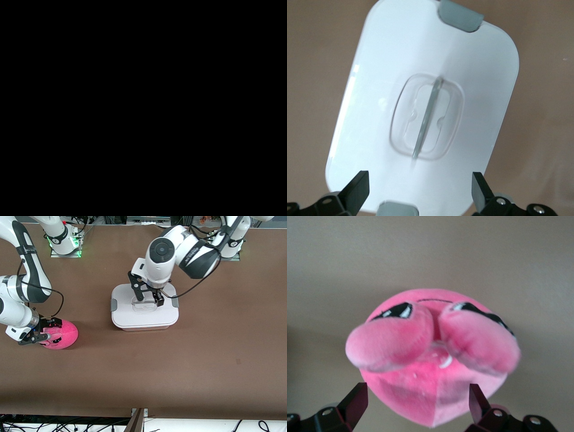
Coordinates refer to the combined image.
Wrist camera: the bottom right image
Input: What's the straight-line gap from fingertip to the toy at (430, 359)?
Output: About 1.4 in
